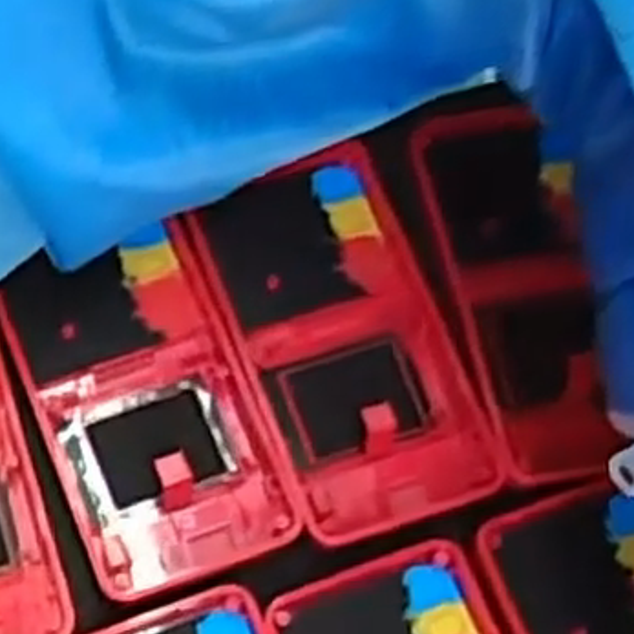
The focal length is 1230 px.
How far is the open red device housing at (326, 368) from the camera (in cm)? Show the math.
Opposite edges: (267, 178), (417, 523)
Physical size ~ 11.5 cm
Size in pixels = sqrt((417 - 267)**2 + (523 - 178)**2) = 376 px
Depth = focal length * physical size / size in pixels = 1230 * 11.5 / 376 = 37.6 cm
